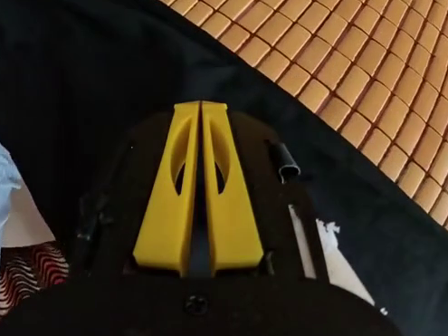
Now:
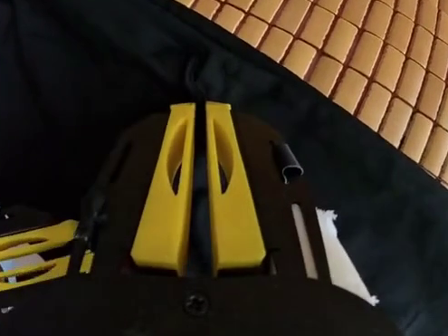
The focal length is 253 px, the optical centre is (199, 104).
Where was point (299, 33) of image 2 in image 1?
[316, 73]
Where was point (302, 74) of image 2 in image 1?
[314, 109]
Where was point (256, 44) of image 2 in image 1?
[275, 78]
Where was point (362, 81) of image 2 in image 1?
[366, 125]
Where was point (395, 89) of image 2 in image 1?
[395, 137]
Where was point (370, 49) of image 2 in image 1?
[378, 97]
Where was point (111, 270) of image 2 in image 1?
on the gripper
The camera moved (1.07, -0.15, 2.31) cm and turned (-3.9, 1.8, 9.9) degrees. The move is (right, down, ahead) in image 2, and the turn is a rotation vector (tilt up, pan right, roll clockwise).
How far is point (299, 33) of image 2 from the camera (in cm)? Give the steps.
In image 1: (316, 73)
Lens distortion: too large to triangulate
Estimated depth ≈ 22.2 cm
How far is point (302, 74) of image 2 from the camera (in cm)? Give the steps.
In image 1: (314, 109)
Lens distortion: too large to triangulate
Estimated depth ≈ 21.4 cm
